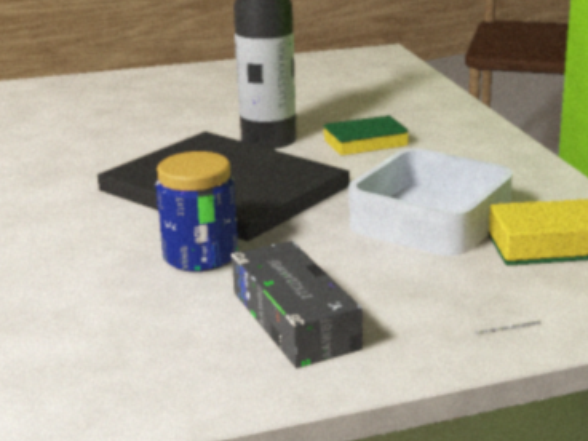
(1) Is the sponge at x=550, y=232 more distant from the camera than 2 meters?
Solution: No
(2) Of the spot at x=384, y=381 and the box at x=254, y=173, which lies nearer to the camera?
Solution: spot at x=384, y=381
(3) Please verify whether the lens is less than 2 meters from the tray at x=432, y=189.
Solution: Yes
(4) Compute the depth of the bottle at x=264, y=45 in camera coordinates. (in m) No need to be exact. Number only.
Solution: 1.27
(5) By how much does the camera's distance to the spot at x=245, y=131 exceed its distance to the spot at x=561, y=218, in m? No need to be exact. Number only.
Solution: 0.31
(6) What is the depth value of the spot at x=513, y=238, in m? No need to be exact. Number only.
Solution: 1.00
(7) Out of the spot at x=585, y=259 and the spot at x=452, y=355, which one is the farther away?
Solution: spot at x=585, y=259
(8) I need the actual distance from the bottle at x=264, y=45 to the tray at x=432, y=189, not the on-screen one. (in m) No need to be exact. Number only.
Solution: 0.29
